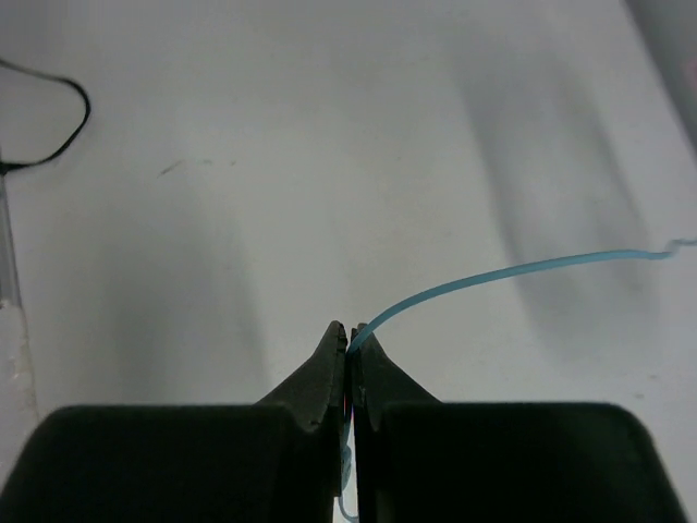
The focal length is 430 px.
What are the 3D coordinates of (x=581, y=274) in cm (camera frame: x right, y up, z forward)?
(22.7, -1.1, 42.4)

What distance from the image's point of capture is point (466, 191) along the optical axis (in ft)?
1.366

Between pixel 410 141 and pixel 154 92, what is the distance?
9.12 inches

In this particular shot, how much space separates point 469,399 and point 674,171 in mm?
371

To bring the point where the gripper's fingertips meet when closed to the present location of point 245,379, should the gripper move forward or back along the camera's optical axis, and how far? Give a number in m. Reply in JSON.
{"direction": "forward", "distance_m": 0.181}

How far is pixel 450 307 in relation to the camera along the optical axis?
38.4cm

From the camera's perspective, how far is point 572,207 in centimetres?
44.1

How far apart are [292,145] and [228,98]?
0.229ft

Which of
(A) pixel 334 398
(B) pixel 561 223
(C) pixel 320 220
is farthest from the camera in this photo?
(B) pixel 561 223

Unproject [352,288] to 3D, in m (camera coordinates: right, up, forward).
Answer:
(0.000, -0.021, 0.367)

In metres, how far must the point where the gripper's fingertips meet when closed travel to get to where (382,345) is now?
0.220

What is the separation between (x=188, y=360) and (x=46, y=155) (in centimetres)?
19.4

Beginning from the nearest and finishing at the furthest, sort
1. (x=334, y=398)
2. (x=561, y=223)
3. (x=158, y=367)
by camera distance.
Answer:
(x=334, y=398)
(x=158, y=367)
(x=561, y=223)

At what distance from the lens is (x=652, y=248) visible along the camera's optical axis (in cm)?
45.4

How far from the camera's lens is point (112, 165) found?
34.3 cm

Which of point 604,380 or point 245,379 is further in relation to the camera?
point 604,380

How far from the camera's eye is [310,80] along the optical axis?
40.7 cm

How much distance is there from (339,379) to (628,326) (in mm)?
431

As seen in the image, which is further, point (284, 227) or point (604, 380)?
point (604, 380)

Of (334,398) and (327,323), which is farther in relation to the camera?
(327,323)

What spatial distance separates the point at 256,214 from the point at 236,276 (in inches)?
2.19

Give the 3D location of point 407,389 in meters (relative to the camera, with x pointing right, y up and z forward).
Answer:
(0.011, -0.026, 0.088)

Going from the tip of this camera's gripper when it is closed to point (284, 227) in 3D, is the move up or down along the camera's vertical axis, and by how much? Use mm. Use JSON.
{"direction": "up", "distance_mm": 53}

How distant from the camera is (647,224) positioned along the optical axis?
0.460 metres

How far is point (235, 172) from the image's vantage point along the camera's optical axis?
1.206 ft

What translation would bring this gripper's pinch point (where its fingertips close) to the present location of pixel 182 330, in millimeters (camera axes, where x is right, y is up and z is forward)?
(-127, -28, 178)

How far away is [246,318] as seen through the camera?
0.340 meters
